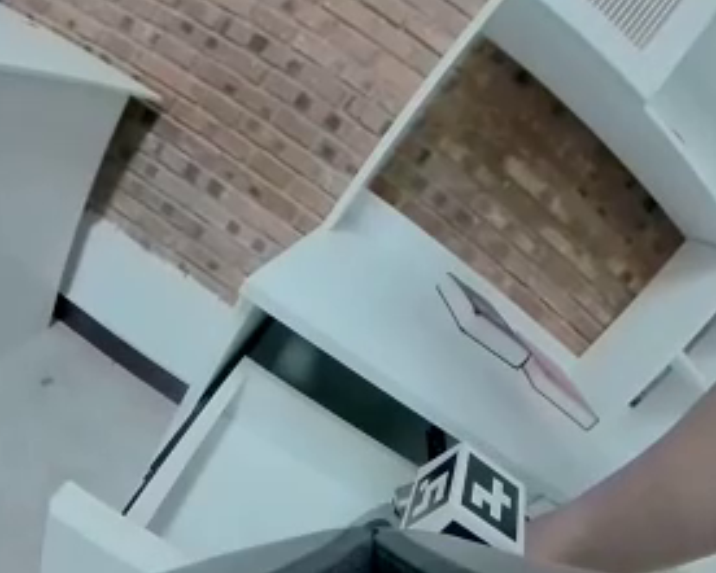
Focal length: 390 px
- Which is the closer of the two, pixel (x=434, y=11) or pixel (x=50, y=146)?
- Pixel (x=50, y=146).
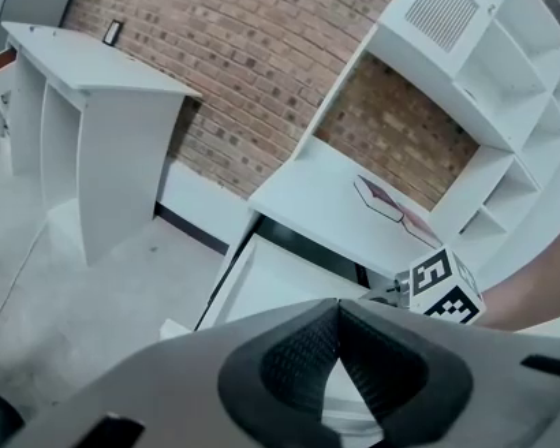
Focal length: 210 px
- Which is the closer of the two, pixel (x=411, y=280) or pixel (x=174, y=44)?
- Pixel (x=411, y=280).
